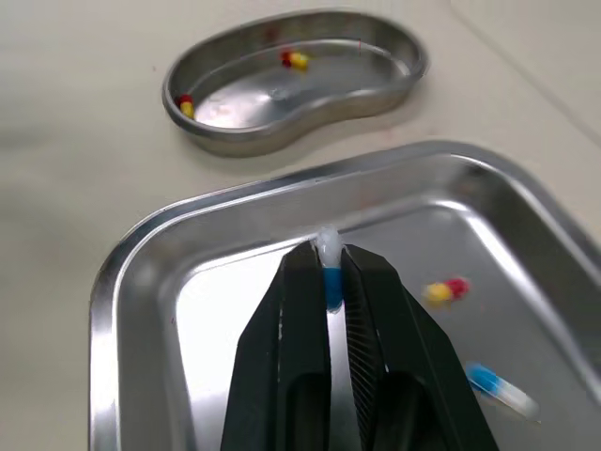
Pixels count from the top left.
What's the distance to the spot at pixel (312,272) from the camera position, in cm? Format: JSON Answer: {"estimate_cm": 7.8}
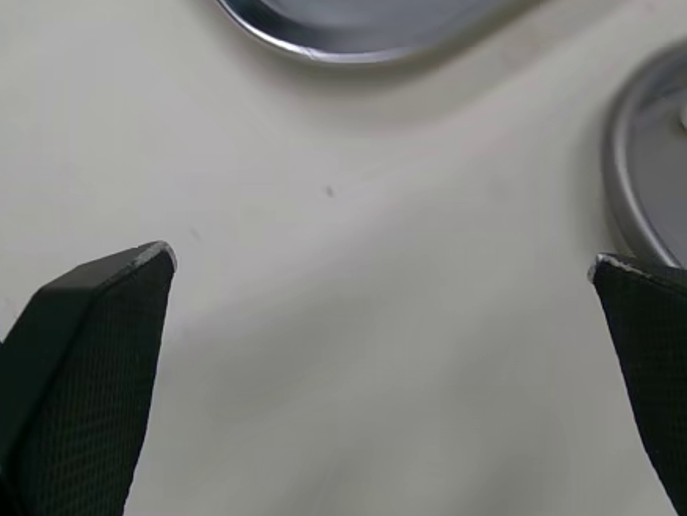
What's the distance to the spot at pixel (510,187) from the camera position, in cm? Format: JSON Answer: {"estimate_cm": 18.1}
